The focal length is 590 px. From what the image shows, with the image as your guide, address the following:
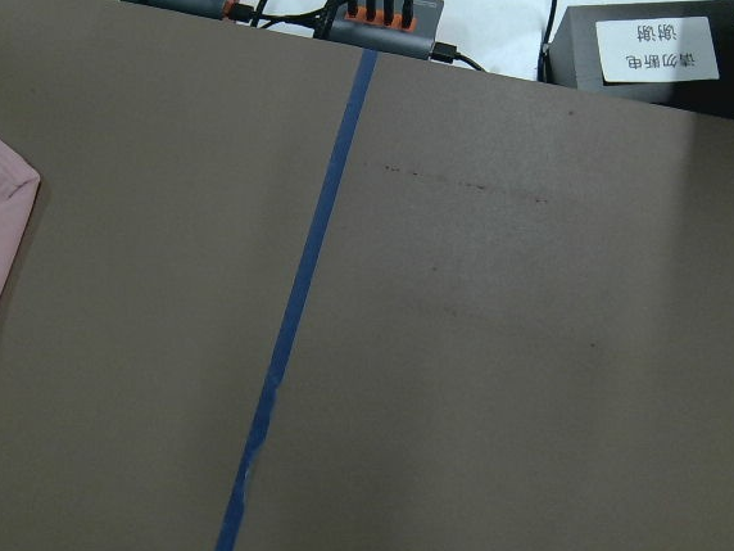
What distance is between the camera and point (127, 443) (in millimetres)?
346

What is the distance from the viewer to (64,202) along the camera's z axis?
38.0 centimetres

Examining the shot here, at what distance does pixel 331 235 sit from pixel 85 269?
6.12 inches

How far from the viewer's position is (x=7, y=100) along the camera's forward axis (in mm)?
397

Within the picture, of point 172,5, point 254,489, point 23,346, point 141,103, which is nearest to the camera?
point 254,489

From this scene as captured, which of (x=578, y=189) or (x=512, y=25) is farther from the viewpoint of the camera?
(x=512, y=25)

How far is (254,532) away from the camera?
33.2 centimetres

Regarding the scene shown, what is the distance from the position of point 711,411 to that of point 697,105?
211mm

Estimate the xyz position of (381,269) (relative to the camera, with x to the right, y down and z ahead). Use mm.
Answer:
(9, -4, 360)

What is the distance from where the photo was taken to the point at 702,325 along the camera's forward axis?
344 mm

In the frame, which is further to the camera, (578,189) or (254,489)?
(578,189)

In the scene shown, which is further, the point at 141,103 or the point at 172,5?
the point at 172,5

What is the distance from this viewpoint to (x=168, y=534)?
1.096 ft

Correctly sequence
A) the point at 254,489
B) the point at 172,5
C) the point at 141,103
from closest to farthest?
the point at 254,489 → the point at 141,103 → the point at 172,5

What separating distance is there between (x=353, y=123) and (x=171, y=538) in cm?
26.9

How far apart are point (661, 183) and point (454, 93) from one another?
139mm

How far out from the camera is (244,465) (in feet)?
1.11

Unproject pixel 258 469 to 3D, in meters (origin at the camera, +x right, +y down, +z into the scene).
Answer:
(-0.062, 0.110, 0.339)

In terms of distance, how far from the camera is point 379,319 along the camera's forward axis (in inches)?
13.92

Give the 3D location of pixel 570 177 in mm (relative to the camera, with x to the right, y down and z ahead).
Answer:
(126, -60, 366)

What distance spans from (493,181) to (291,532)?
0.776 feet

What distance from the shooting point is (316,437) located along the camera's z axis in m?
0.34

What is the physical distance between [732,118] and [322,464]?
0.36 meters
